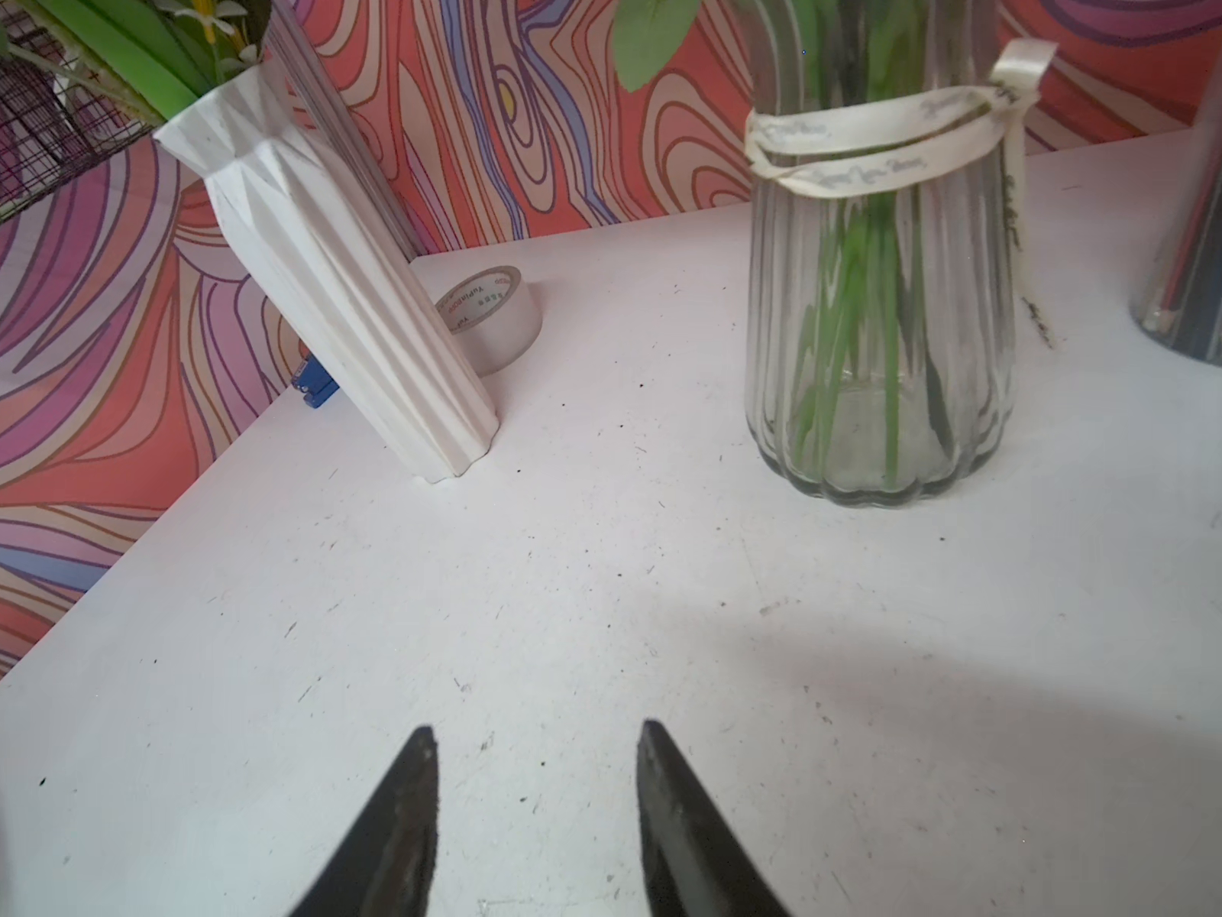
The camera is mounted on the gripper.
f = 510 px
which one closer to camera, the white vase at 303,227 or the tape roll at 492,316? the white vase
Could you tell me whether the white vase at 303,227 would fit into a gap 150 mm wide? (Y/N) Y
